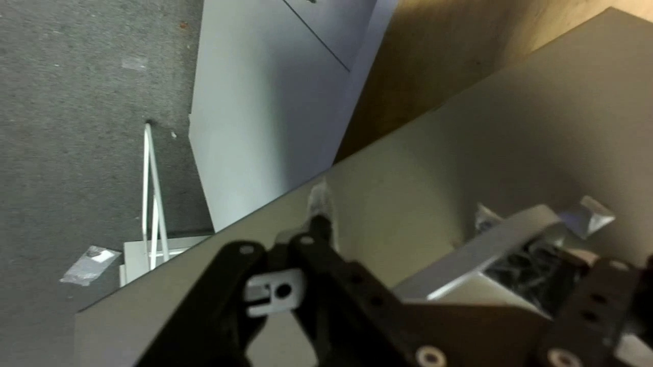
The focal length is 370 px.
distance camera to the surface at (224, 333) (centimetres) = 8.4
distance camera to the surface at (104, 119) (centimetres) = 115.9
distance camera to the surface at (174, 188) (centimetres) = 146.0
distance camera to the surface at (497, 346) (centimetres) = 8.2
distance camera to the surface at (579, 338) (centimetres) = 7.4
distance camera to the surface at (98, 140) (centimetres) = 120.0
